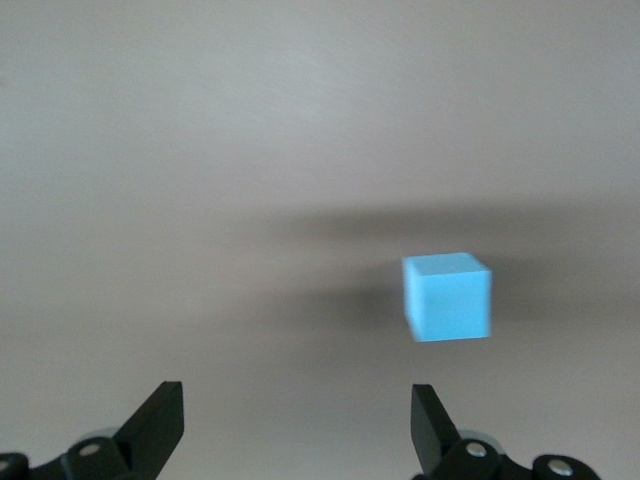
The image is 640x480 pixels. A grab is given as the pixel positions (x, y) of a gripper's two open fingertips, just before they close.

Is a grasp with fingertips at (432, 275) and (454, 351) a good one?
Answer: No

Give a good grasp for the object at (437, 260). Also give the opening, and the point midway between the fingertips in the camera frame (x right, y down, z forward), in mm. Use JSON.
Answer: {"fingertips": [[398, 299], [490, 301]], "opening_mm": 85, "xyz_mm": [113, 52, 359]}

